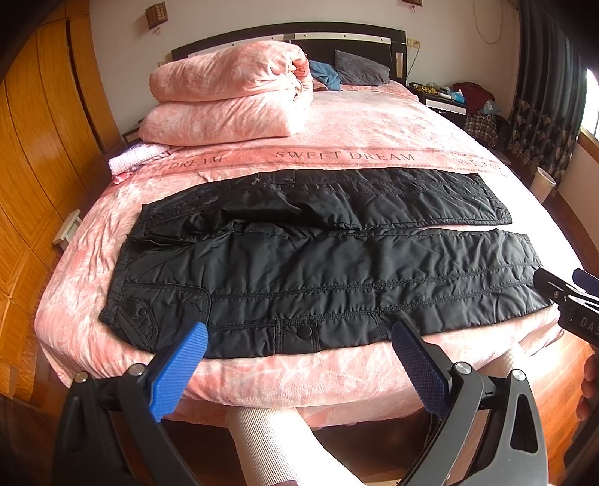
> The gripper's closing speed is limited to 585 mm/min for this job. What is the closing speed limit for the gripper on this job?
The gripper's closing speed limit is 585 mm/min.
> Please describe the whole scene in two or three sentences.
This is a bedroom with a large bed, and a garment is spread flat across it with folded bedding stacked farther back. Wooden panels run along the left side, and a dark curtain hangs by a window on the right. Gripper parts show along the bottom of the view.
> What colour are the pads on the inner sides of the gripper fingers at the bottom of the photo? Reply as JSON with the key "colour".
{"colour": "blue"}
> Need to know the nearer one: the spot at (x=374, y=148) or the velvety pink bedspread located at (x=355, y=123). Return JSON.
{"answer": "spot at (x=374, y=148)"}
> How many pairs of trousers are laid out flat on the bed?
There is one pair of trousers laid out on the bed.
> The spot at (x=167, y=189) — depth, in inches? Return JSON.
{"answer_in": 22.4}
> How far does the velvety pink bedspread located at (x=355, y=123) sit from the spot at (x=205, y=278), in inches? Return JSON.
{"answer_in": 31.1}
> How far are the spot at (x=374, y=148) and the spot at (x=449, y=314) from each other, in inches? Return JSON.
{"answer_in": 21.6}
